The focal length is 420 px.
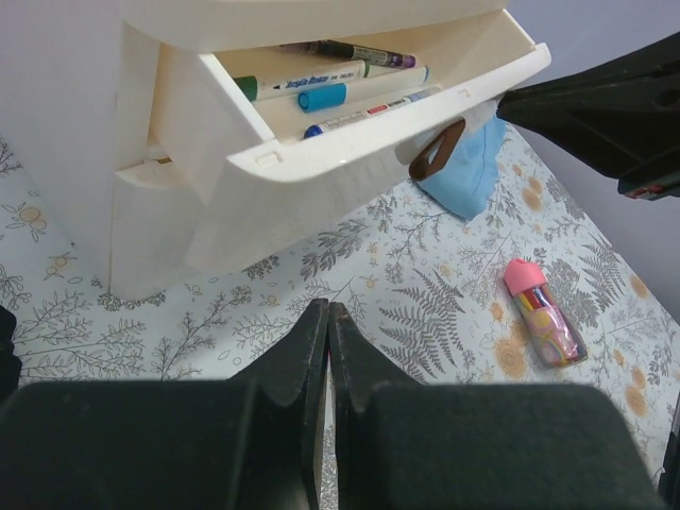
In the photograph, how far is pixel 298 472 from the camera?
0.197ft

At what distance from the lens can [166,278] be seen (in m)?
0.30

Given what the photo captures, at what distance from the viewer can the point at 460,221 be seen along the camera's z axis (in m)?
0.53

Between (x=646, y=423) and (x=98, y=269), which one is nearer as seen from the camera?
(x=98, y=269)

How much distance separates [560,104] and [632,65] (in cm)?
3.3

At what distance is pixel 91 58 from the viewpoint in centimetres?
14.6

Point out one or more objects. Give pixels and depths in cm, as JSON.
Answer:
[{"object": "blue cloth", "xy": [462, 175], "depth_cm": 50.2}]

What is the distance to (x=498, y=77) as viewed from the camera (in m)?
0.22

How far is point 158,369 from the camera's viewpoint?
29.9cm

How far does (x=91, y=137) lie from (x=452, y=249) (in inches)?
16.01

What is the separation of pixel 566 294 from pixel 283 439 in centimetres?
61.6

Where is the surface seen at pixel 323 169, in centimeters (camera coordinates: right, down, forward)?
(-0.3, -3.0, 14.0)

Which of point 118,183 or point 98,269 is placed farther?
point 98,269

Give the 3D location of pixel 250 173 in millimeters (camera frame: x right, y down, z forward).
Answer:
(-25, -26, 126)

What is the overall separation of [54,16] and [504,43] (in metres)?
0.26

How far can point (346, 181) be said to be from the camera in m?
0.17

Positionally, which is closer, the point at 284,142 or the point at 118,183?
the point at 118,183

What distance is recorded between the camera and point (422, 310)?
43.7 centimetres
